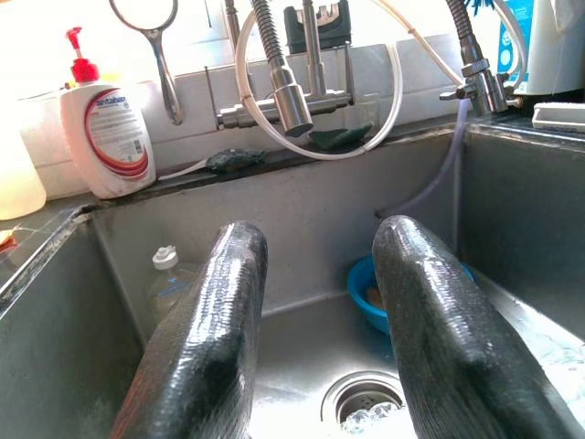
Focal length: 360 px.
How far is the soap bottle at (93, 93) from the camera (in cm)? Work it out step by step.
True size ~ 18.8 cm
Opposite edges: (74, 28), (124, 194)
Size in the image = sqrt((124 - 74)**2 + (194 - 28)**2) = 173 px
Distance = focal length * true size / size in the image = 360 * 18.8 / 173 = 39.1 cm
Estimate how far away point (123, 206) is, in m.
0.44
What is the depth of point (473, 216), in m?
0.53
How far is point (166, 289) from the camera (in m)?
0.43
